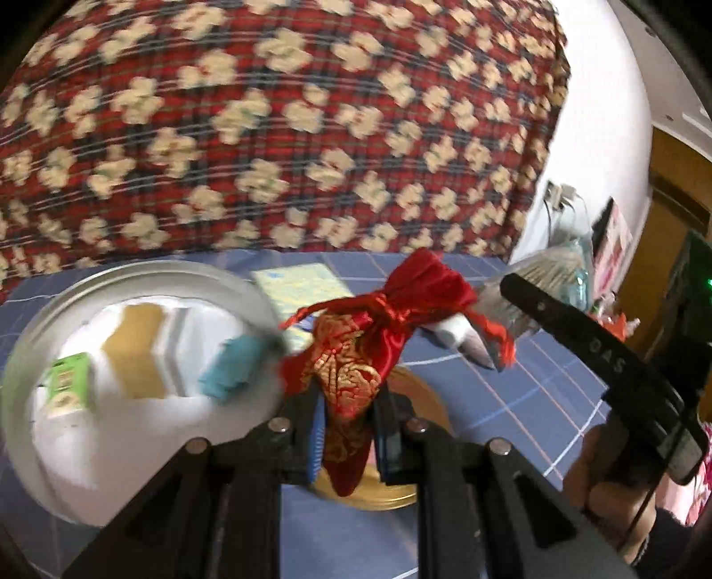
- camera range to the point at (496, 285): 174 mm.
- range to the point at (383, 112): 364 mm.
- farthest of the point at (124, 268) and the point at (131, 386): The point at (124, 268).
